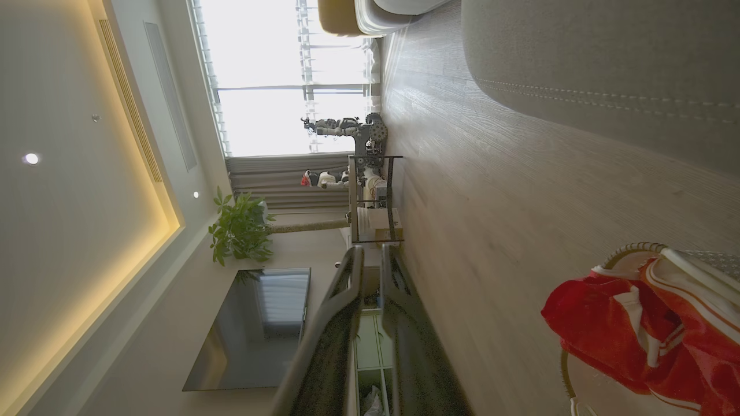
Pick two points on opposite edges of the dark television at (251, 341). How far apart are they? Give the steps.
Real size ≈ 119.2 cm
Edges: (231, 388), (285, 268)
Apparent size = √((285 − 231)² + (388 − 268)²) = 132 px
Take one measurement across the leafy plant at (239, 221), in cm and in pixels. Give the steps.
Real size ≈ 83.6 cm
Edges: (237, 196), (243, 258)
Apparent size = √((243 − 237)² + (258 − 196)²) = 62 px
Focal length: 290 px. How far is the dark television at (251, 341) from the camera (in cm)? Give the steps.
Depth = focal length × real size ÷ apparent size = 290 × 119.2 ÷ 132 = 261.9 cm
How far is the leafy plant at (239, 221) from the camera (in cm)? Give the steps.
Depth = focal length × real size ÷ apparent size = 290 × 83.6 ÷ 62 = 391.0 cm
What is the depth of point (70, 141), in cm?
234.4
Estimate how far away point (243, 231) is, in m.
3.73
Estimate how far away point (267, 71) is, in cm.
363.7
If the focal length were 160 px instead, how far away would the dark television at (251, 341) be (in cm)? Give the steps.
Depth = focal length × real size ÷ apparent size = 160 × 119.2 ÷ 132 = 144.5 cm
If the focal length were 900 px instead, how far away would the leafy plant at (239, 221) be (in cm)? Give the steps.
Depth = focal length × real size ÷ apparent size = 900 × 83.6 ÷ 62 = 1213.5 cm
